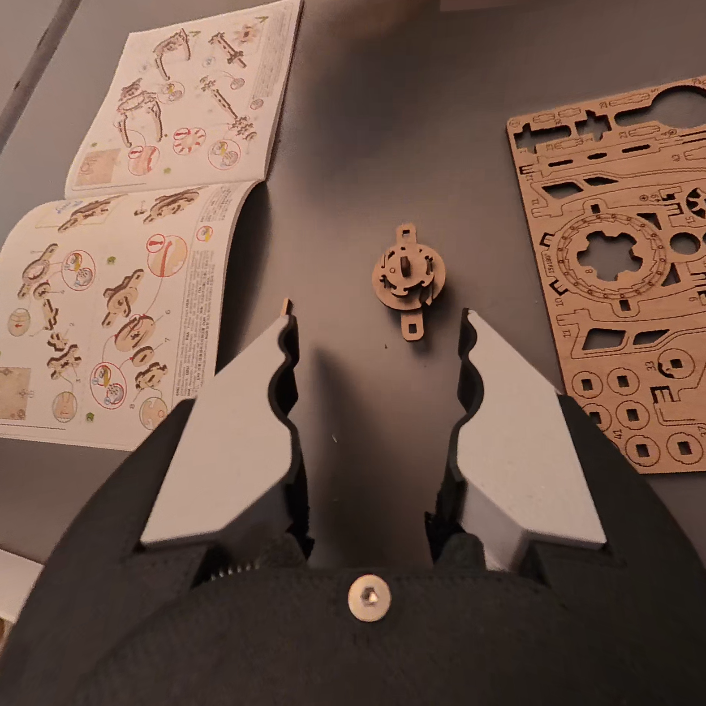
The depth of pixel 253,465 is 7.6 centimeters.
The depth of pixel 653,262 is 13.2 centimeters.
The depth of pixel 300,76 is 22.6 centimeters.
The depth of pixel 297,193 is 19.7 centimeters.
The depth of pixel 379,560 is 13.3 centimeters.
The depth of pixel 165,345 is 17.8 centimeters.
